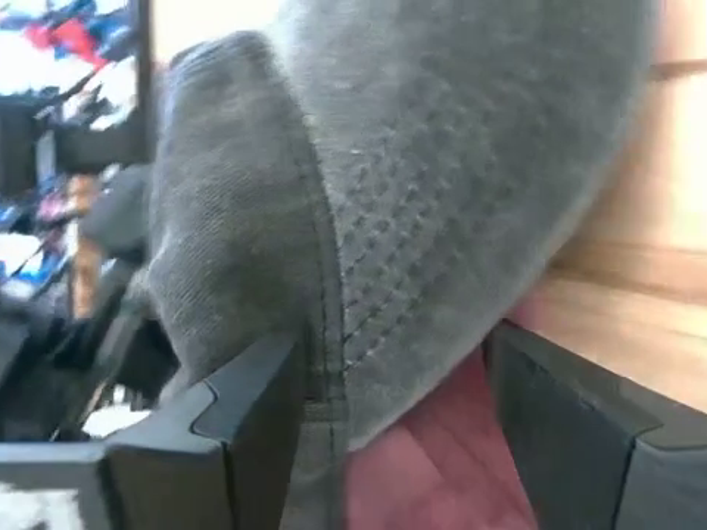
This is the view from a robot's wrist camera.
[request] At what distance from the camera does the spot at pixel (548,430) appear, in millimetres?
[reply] 77 millimetres.
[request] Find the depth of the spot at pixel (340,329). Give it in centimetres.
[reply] 9.8 centimetres.
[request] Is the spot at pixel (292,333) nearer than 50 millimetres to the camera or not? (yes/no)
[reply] No.
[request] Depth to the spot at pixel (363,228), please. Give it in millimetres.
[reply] 98 millimetres.
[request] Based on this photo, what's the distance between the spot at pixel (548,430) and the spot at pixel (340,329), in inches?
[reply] 1.7 inches.
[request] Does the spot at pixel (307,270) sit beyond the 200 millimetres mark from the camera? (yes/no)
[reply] No.
